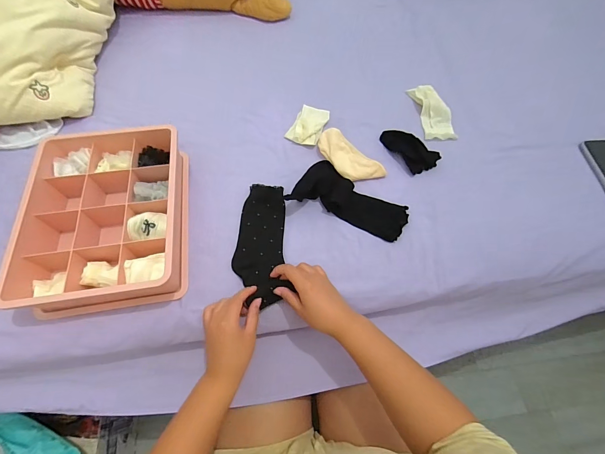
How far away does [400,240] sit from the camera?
0.532m

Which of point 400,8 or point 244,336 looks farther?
point 400,8

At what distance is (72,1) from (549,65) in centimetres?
120.4

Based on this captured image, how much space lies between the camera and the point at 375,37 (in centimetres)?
80.9

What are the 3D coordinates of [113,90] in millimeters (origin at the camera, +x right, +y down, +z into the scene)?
(-436, -315, 700)

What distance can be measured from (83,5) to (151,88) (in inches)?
8.90

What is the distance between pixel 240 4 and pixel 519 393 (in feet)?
4.429

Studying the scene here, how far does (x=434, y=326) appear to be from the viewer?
1.854ft

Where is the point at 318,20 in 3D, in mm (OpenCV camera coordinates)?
(44, -555, 815)

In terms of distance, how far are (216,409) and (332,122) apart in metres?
0.556

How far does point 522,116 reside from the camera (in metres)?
0.710

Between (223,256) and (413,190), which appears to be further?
(413,190)

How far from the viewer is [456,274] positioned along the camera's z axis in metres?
0.527

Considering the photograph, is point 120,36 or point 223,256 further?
point 120,36

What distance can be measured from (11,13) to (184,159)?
0.418 m

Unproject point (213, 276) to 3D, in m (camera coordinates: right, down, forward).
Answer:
(-0.145, 0.081, 0.495)

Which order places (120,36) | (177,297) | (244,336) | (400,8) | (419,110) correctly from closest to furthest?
(244,336) < (177,297) < (419,110) < (120,36) < (400,8)

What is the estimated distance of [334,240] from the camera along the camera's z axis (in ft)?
1.761

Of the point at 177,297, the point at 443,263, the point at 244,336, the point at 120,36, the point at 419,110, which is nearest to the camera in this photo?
the point at 244,336

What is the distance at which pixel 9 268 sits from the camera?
0.421m

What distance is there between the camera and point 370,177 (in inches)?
23.20

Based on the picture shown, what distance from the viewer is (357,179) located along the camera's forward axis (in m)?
0.591

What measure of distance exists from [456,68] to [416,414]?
2.617 ft
